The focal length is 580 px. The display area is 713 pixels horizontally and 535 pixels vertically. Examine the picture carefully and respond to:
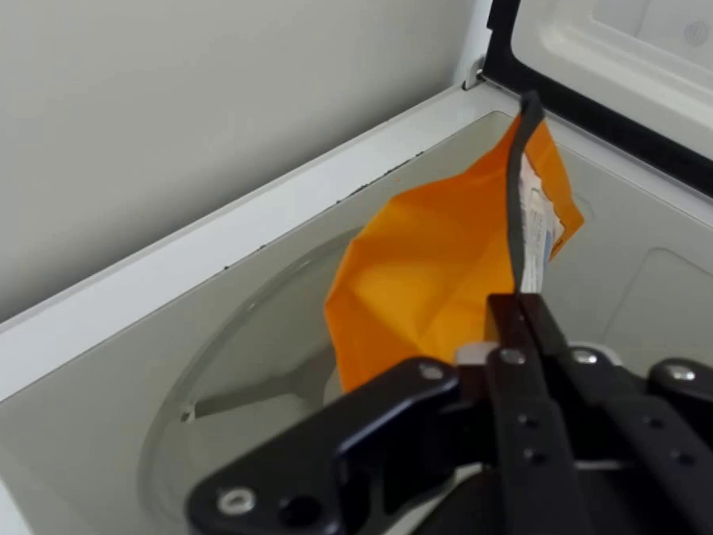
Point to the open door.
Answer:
[686, 97]

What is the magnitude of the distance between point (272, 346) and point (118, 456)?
0.345 ft

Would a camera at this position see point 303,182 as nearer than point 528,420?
No

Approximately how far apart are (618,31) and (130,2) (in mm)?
269

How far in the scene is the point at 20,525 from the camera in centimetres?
23.0

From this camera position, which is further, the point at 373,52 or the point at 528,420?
the point at 373,52

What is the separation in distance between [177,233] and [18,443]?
0.121 m

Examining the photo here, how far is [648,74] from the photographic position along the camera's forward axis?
1.107 ft

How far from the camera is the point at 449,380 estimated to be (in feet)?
0.386

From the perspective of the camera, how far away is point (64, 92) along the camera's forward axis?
254 millimetres

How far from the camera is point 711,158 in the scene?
32.2 cm

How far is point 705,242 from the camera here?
0.337m

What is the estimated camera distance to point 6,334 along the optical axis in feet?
0.907

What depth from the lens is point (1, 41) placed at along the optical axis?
8.96 inches

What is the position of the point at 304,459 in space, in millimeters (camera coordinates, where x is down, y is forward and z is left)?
(31, 95, 8)

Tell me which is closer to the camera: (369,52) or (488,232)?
(488,232)

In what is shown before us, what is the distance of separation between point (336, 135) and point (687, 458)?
1.102 ft

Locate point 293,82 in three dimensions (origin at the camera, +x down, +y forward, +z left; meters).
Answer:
(-0.106, 0.337, 0.035)
